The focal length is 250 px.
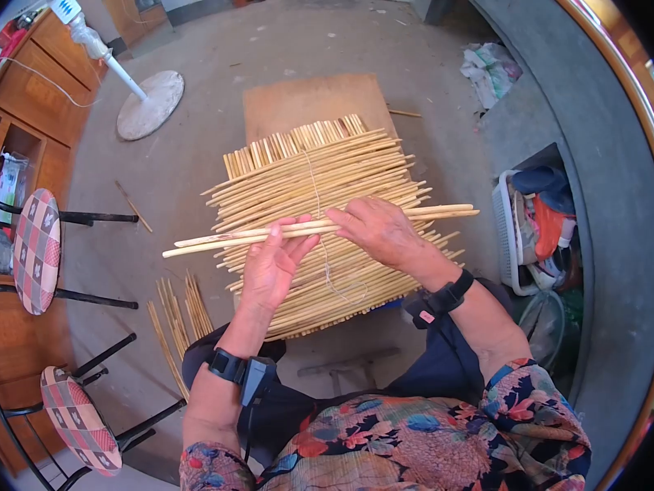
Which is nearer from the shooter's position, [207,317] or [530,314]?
[530,314]

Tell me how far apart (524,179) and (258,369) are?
976mm

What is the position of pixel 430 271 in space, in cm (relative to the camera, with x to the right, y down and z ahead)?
(13.9, 3.5, 31.8)

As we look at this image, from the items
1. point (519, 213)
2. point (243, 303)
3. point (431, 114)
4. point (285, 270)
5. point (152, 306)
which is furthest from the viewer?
point (431, 114)

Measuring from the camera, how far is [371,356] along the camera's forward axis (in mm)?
707

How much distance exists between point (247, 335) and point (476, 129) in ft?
3.514

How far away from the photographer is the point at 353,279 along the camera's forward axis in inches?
22.05

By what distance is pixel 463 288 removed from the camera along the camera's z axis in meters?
0.304

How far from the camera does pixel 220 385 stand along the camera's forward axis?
26.6cm

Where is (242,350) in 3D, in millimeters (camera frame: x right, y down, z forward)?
(-108, 137, 296)

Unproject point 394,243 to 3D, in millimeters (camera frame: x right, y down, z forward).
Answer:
(86, -3, 315)

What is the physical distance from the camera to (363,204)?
1.068 ft

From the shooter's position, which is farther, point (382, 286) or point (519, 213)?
point (519, 213)

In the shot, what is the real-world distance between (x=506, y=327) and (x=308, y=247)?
0.978 feet

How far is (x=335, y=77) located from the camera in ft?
2.150

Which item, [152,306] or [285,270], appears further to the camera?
[152,306]

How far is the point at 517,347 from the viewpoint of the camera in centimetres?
24.1

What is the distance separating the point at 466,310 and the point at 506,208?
1.926 feet

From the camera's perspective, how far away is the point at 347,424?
0.863 feet

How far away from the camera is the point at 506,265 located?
2.265ft

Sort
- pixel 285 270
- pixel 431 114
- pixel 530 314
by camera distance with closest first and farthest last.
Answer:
pixel 285 270
pixel 530 314
pixel 431 114

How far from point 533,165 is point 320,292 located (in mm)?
794

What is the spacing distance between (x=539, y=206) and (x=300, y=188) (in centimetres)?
75.7
